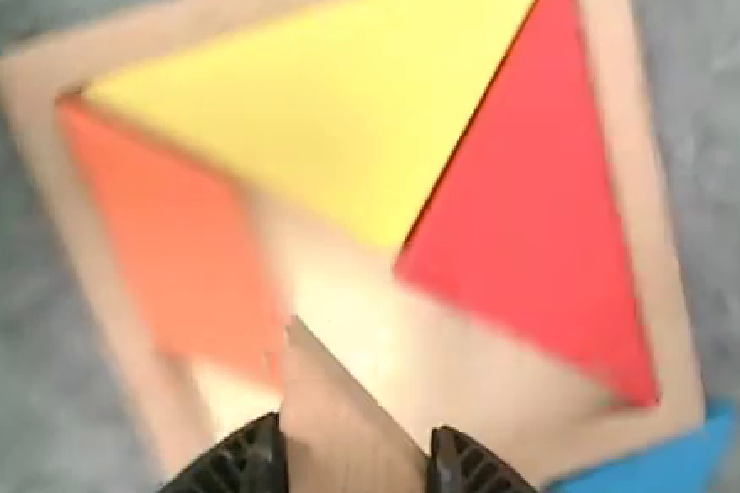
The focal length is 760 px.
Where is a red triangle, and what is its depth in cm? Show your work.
Location: (518, 241)
Endpoints: (419, 221), (607, 182)
Apparent size = sqrt((607 - 419)^2 + (221 - 182)^2) = 192 px
Actual size: about 4.0 cm
Depth = focal length * actual size / apparent size = 760 * 4.0 / 192 = 15.8 cm
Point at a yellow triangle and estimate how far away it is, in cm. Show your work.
Location: (338, 105)
Endpoints: (322, 4), (401, 240)
Apparent size = sqrt((401 - 322)^2 + (240 - 4)^2) = 249 px
Actual size: about 4.8 cm
Depth = focal length * actual size / apparent size = 760 * 4.8 / 249 = 14.7 cm
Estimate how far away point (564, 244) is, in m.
0.16
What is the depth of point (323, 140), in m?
0.15
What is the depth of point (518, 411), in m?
0.18
